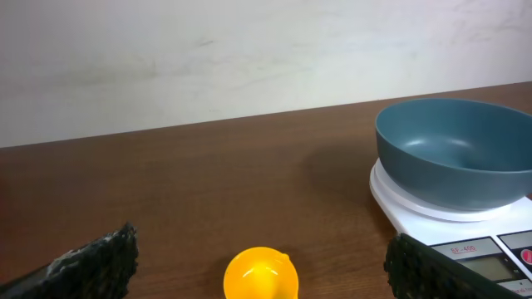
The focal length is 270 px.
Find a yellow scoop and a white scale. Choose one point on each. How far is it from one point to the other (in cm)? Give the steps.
Yellow scoop: pixel (261, 275), depth ≈ 25.1 cm
White scale: pixel (483, 237), depth ≈ 26.1 cm
Gap in the image plane ≈ 21.9 cm
Depth gap = 26.1 - 25.1 = 1.0 cm
Distance = √(gap in the image plane² + depth gap²) = √(21.9² + 1.0²) = 21.9 cm
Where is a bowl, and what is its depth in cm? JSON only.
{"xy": [455, 142], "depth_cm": 35.5}
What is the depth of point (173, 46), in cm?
54.0
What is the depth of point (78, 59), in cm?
53.3
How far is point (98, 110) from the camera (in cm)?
58.6
